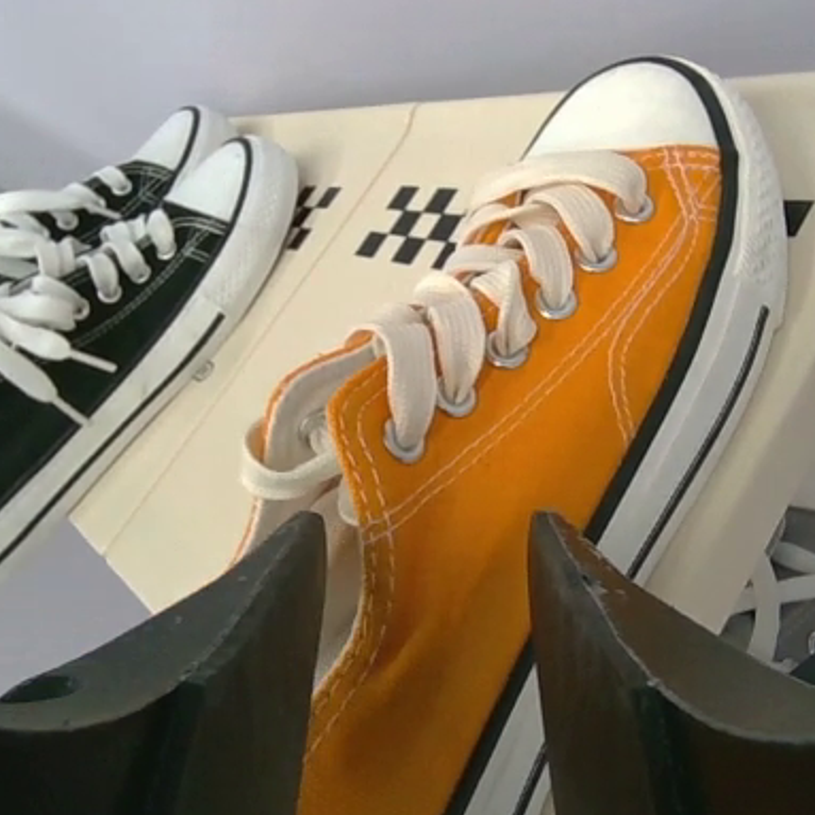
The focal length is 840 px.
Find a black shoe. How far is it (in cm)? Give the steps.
Location: (60, 360)
Opposite edges: (0, 284), (147, 420)
Size in the image = √((147 - 0)² + (420 - 284)²) = 200 px
Physical size ≈ 8.2 cm
Depth = focal length × physical size / size in the image = 840 × 8.2 / 200 = 34.4 cm
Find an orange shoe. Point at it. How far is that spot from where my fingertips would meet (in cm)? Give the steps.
Where the fingertips would meet: pixel (425, 524), depth ≈ 14.9 cm
Orange shoe: pixel (567, 373), depth ≈ 17.9 cm
Forward = object depth - fingertip depth = 17.9 - 14.9 = 3.0 cm
Right of the fingertips ≈ 2.9 cm
Down from the fingertips ≈ -2.8 cm
Total distance = √(forward² + right² + down²) = √(3.0² + 2.9² + (-2.8)²) = 5.0 cm
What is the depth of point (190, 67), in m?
0.53
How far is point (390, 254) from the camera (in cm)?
33.0
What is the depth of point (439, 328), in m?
0.18
